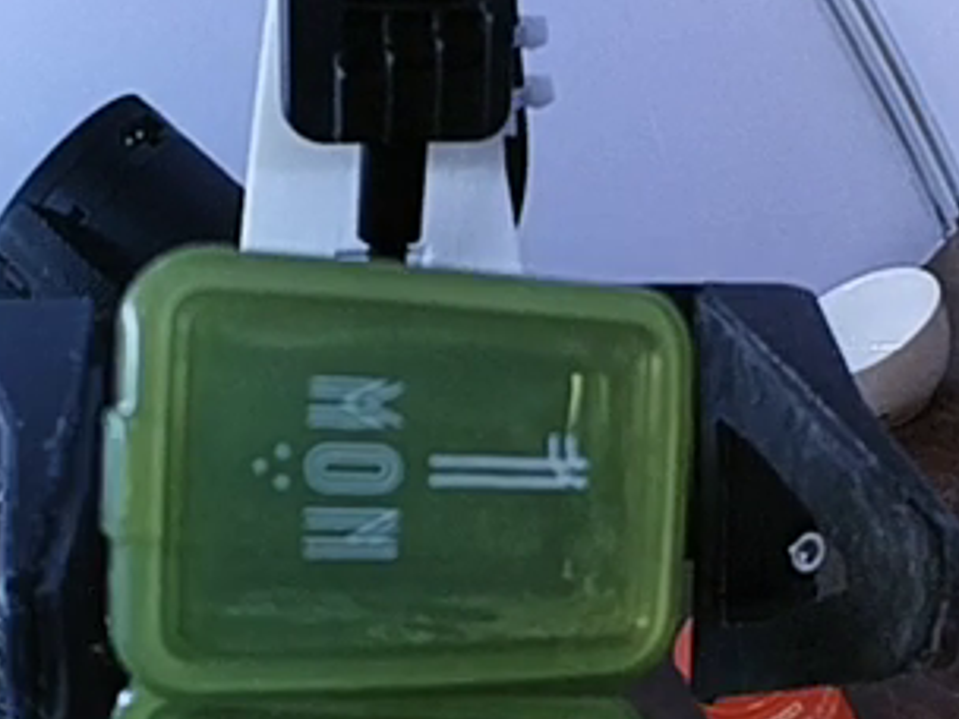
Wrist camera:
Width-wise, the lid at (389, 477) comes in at twenty-nine millimetres.
